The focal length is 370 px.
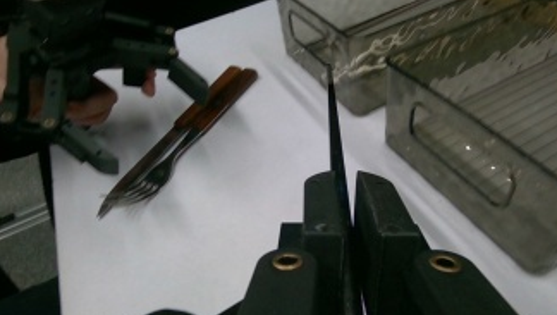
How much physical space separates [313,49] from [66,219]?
10.08 inches

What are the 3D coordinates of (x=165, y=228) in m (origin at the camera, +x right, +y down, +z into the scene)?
(-0.083, 0.053, 0.283)

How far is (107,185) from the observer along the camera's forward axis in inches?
12.89

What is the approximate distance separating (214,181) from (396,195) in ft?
0.770

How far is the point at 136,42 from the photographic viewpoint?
0.311m

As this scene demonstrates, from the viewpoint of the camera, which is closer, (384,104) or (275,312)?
(275,312)

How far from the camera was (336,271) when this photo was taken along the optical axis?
7.5cm

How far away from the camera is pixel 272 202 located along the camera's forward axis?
0.281 metres

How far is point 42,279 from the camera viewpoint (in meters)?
1.045

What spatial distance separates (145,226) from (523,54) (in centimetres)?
35.5

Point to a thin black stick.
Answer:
(334, 131)

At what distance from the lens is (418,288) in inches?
2.52

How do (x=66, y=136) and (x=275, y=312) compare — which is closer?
(x=275, y=312)

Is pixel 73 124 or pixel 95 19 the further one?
pixel 95 19

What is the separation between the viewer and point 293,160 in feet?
1.010

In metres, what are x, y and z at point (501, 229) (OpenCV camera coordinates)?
(0.133, 0.043, 0.211)

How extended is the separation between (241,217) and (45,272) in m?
1.035

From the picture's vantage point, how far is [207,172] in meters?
0.316
